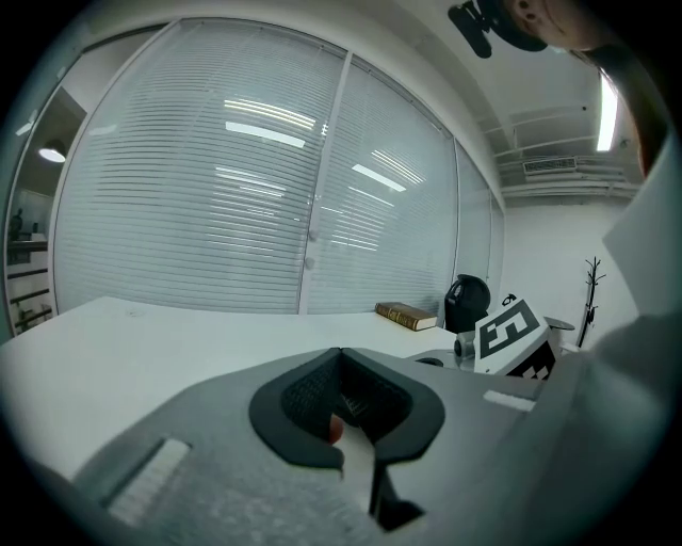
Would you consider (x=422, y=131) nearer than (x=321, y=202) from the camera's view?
No

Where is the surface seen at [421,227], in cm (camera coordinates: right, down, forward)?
(46.2, -25.5, 86.7)

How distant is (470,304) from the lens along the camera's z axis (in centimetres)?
68.3

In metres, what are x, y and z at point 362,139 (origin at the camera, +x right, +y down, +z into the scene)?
(0.096, -0.619, 0.626)

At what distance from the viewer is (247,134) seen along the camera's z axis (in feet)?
1.349

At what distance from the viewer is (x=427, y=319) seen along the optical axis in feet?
1.854

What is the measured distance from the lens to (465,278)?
78.8cm

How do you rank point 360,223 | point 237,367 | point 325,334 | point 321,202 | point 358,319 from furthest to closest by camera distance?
point 360,223 → point 358,319 → point 321,202 → point 325,334 → point 237,367

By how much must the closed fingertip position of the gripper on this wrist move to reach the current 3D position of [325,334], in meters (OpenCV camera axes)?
(-0.055, 0.125, 0.325)

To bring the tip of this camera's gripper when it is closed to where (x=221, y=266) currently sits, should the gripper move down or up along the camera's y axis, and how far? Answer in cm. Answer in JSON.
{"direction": "up", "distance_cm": 7.0}

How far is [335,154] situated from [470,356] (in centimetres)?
73.8

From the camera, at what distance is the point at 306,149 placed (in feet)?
1.702

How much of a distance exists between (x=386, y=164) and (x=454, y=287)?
2.543 ft

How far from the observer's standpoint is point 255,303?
1.629 ft

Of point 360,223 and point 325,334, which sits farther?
point 360,223

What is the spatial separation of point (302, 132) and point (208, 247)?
0.539m

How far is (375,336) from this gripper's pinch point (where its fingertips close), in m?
0.398

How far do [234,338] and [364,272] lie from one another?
21.17 inches

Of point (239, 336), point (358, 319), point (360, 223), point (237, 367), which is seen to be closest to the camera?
point (237, 367)

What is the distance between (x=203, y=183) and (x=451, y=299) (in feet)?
4.060

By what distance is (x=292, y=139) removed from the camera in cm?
48.8

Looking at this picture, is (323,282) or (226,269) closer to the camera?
(226,269)

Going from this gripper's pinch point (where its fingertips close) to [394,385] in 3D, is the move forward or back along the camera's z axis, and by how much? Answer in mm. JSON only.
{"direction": "back", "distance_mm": 46}

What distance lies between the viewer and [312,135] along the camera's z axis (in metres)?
0.521

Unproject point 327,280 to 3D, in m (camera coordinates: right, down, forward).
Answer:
(-0.056, 0.037, 0.614)

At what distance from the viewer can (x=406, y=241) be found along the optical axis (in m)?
0.812

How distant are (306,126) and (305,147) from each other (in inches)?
4.20
